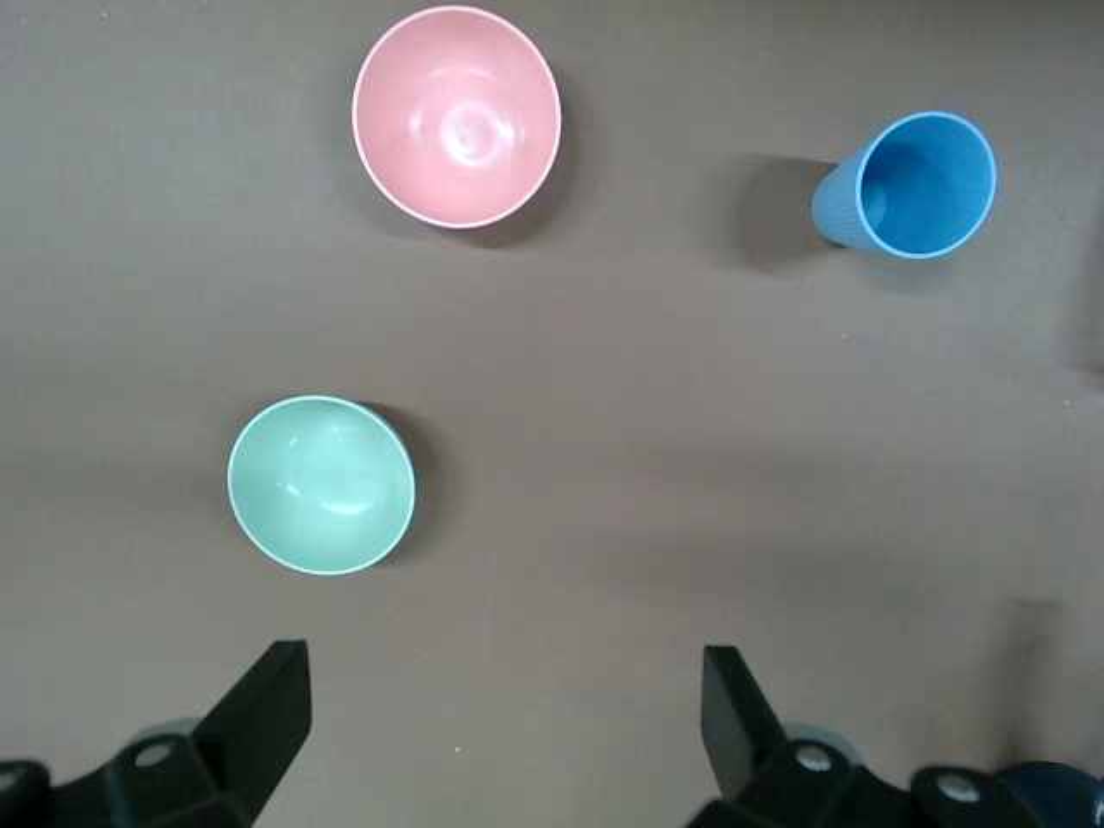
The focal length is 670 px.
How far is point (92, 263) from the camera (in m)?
0.50
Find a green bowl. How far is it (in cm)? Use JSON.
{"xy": [319, 475], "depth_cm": 52.6}
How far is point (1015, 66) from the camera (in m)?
0.48
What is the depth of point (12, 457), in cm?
53.0
